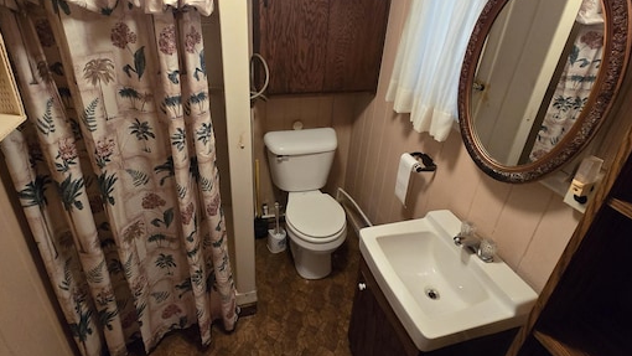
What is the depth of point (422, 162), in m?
1.522
